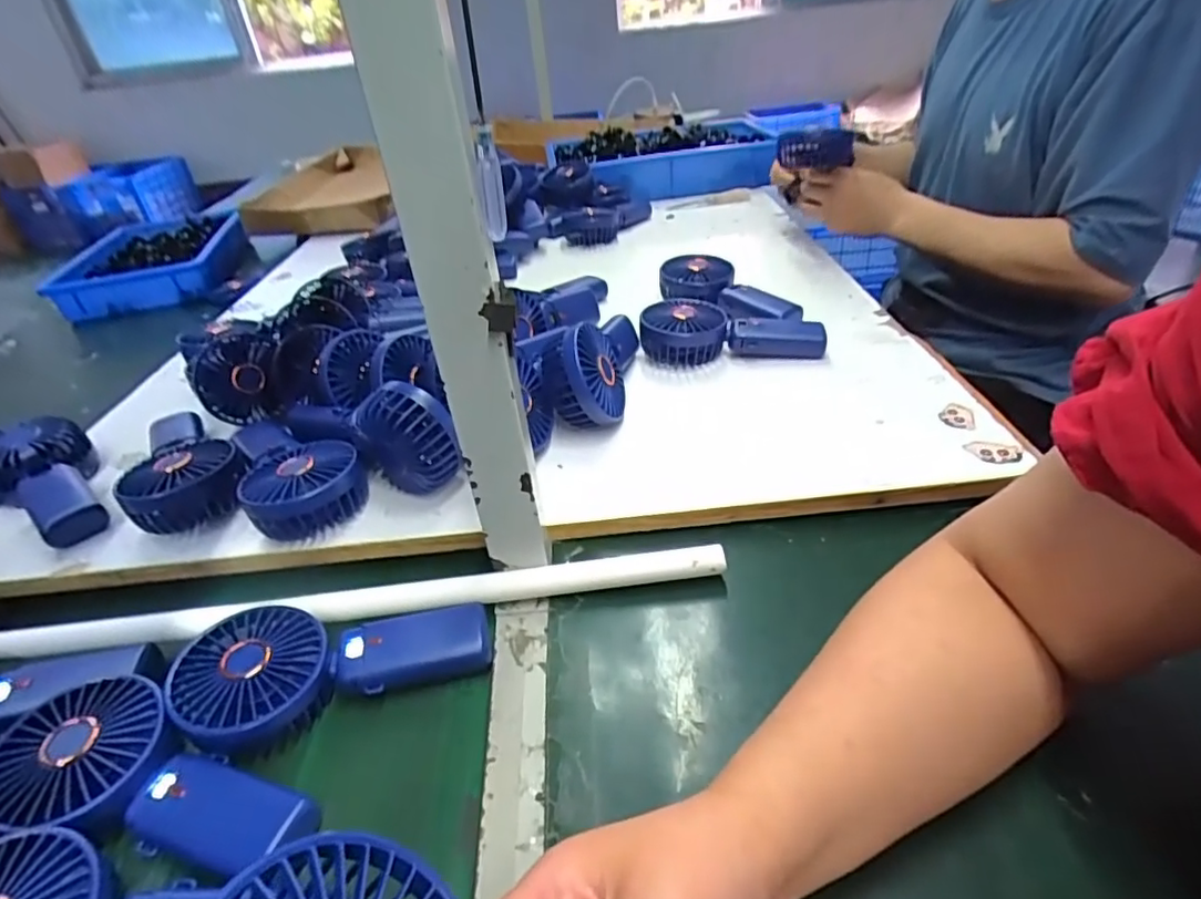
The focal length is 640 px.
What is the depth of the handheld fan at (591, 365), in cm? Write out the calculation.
Edge pixels: (589, 322), (589, 427)
Physical span ≈ 9.8 cm
Apparent span = 427 - 322 = 105 px
Depth = focal length × physical span / apparent span = 640 × 9.8 / 105 = 59.7 cm
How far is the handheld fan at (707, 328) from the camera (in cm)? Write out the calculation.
Edge pixels: (639, 334), (826, 334)
Physical span ≈ 19.4 cm
Apparent span = 826 - 639 = 187 px
Depth = focal length × physical span / apparent span = 640 × 19.4 / 187 = 66.4 cm
